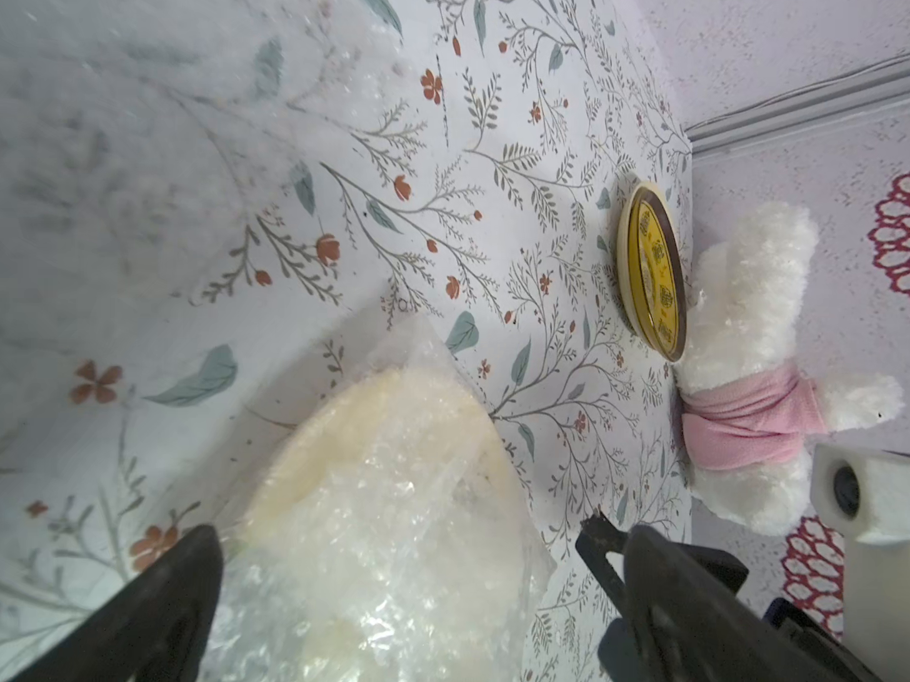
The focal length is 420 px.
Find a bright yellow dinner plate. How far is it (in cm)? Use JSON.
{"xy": [655, 270], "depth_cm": 41.4}
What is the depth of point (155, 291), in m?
0.126
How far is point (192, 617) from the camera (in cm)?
8.0
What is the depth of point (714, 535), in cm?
52.9
